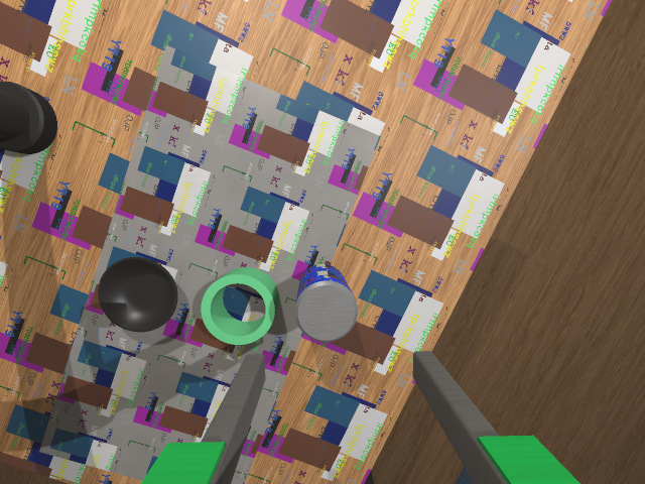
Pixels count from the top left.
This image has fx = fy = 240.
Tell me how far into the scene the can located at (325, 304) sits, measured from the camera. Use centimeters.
27.9 centimeters.
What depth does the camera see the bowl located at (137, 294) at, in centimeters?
37.4 centimeters.
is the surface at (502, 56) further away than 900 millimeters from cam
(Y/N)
N.
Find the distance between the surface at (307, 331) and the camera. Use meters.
0.281 meters.
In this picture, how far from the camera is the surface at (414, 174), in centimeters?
37.9 centimeters.
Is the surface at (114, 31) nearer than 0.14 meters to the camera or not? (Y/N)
N.
